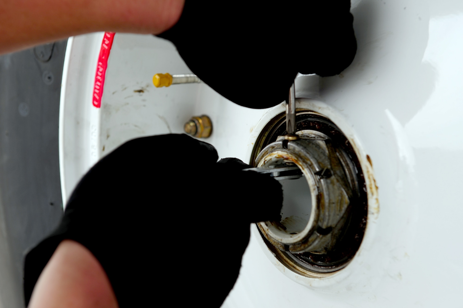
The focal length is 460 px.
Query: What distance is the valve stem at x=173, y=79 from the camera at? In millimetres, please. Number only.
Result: 316
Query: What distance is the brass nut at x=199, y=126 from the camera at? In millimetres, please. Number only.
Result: 345
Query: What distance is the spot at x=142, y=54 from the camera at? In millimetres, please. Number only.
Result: 344
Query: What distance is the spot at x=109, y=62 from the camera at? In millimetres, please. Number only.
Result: 335
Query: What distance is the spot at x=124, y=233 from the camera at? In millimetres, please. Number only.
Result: 166
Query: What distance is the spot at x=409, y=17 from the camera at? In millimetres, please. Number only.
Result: 204
